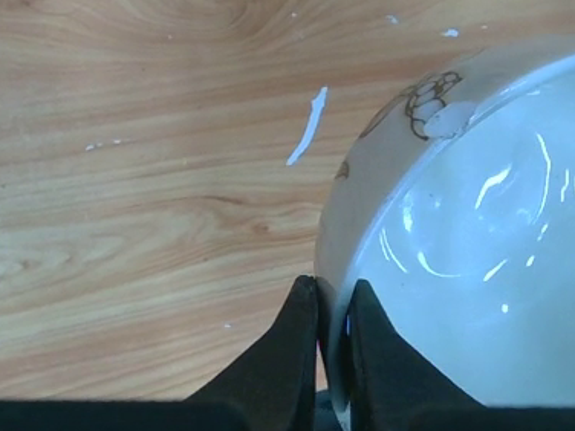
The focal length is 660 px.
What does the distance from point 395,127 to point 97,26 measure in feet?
0.50

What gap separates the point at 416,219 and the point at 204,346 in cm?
12.9

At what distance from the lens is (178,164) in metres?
0.25

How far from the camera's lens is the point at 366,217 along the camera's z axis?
11.9 centimetres

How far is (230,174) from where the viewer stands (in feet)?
0.85

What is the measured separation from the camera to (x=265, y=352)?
100 mm

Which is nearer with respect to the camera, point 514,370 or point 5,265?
point 514,370

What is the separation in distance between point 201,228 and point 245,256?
0.82 inches

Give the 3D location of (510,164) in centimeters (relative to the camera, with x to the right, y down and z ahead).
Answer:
(5.9, -1.4, 17.2)

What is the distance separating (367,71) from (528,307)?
4.86 inches

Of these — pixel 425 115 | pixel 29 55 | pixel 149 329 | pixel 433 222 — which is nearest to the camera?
pixel 425 115

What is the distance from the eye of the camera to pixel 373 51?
263 millimetres

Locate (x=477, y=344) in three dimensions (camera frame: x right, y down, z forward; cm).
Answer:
(5.2, 3.5, 17.6)

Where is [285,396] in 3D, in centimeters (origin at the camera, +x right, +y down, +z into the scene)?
(0.0, 2.3, 8.3)

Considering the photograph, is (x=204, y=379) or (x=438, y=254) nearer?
(x=438, y=254)

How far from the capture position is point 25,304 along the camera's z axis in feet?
0.82

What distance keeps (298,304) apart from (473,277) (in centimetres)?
7.3

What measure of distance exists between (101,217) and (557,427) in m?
0.23

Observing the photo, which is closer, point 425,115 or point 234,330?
point 425,115

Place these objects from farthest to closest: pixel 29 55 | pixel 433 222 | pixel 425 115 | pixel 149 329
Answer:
pixel 149 329, pixel 29 55, pixel 433 222, pixel 425 115

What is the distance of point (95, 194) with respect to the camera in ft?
0.82

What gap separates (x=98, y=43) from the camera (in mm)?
242

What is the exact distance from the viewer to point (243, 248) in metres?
0.26
